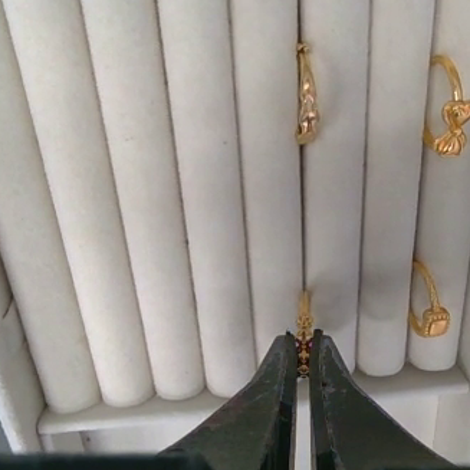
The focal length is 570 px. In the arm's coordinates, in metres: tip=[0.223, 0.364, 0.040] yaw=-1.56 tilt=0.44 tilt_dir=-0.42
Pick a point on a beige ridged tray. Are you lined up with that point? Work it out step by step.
Beige ridged tray: pixel (120, 167)
Going straight down, the gripper lands at: (299, 327)
Gap right in the picture ≈ -0.041 m
Gap up in the picture ≈ 0.047 m
Picture right, in the arm's axes = (cos(yaw), sin(yaw)) = (cos(-1.56), sin(-1.56)) = (0.011, -1.000)
Picture up, in the arm's axes = (-sin(yaw), cos(yaw)) = (1.000, 0.011)
Move = gap right · picture right + gap up · picture up = -0.041 · (0.011, -1.000) + 0.047 · (1.000, 0.011) = (0.047, 0.042) m
Target = tip + move = (0.223, 0.364) + (0.047, 0.042) = (0.270, 0.406) m
Length of the move = √(0.047² + 0.042²) = 0.063 m
Lined up (within 0.02 m)? 0.063 ≥ 0.02, so no
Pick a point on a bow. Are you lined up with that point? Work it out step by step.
Bow: pixel (447, 109)
Going straight down, the gripper lands at: (299, 327)
Gap right in the picture ≈ 0.030 m
Gap up in the picture ≈ 0.063 m
Picture right, in the arm's axes = (cos(yaw), sin(yaw)) = (cos(-1.56), sin(-1.56)) = (0.011, -1.000)
Picture up, in the arm's axes = (-sin(yaw), cos(yaw)) = (1.000, 0.011)
Move = gap right · picture right + gap up · picture up = 0.030 · (0.011, -1.000) + 0.063 · (1.000, 0.011) = (0.063, -0.029) m
Target = tip + move = (0.223, 0.364) + (0.063, -0.029) = (0.286, 0.335) m
Length of the move = √(0.063² + (-0.029)²) = 0.069 m
Lined up (within 0.02 m)? 0.069 ≥ 0.02, so no
